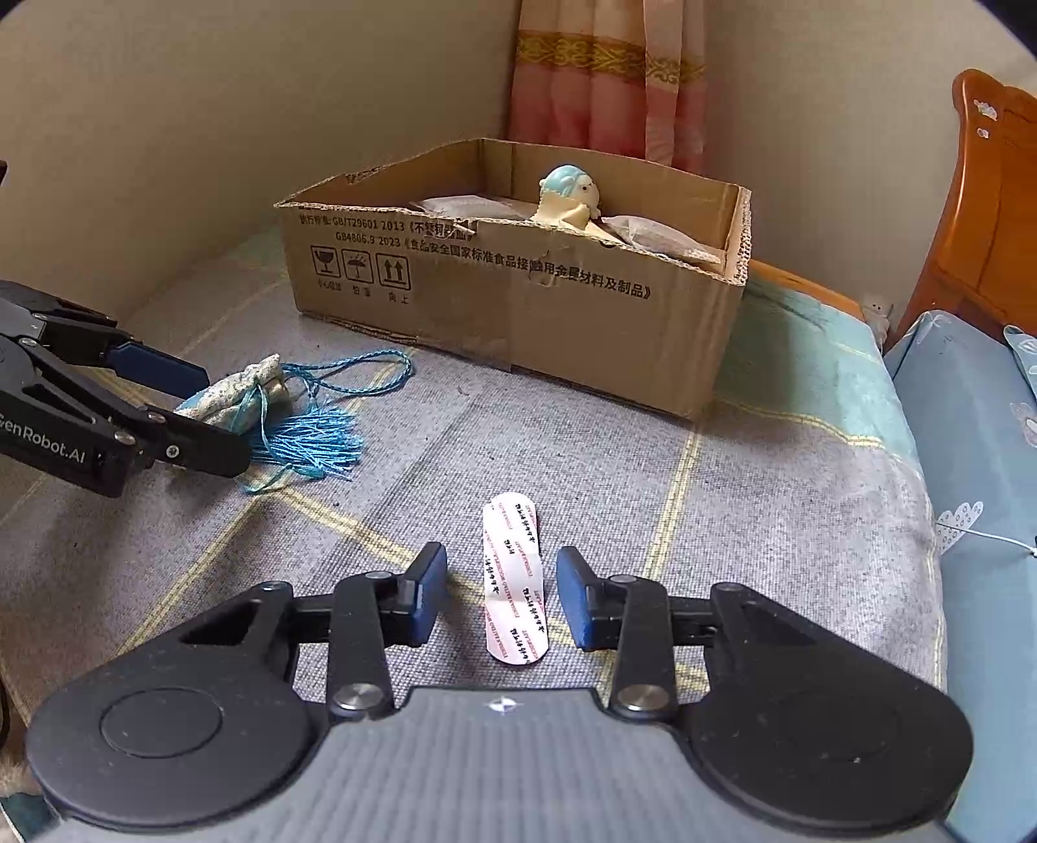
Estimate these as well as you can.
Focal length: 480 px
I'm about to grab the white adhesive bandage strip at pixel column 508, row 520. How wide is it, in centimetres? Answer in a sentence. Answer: The real width of the white adhesive bandage strip at pixel column 508, row 520 is roughly 2.0 cm.
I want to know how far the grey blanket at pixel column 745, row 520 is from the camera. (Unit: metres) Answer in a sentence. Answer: The distance between the lens and the grey blanket at pixel column 745, row 520 is 0.181 m.
